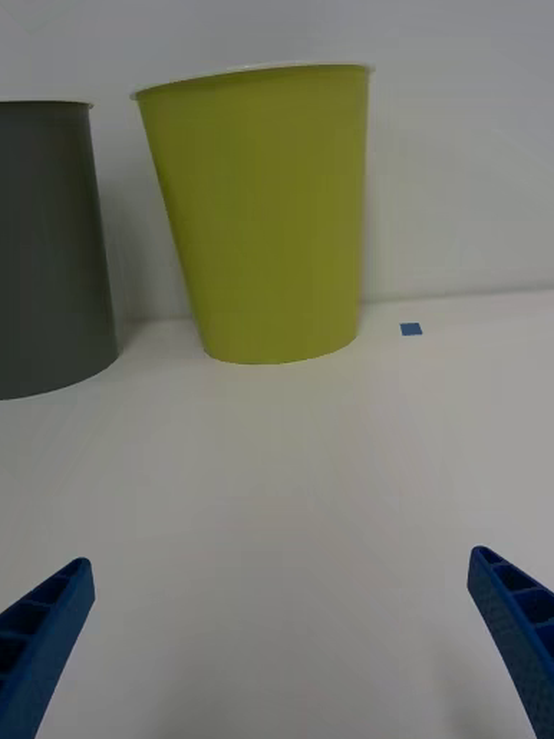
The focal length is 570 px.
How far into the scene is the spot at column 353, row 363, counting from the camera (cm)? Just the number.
49

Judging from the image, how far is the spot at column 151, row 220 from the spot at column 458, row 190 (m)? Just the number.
0.33

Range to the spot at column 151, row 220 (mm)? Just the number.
640

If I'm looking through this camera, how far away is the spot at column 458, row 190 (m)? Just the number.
0.60

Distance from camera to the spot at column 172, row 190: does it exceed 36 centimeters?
yes

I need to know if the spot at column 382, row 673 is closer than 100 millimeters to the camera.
no

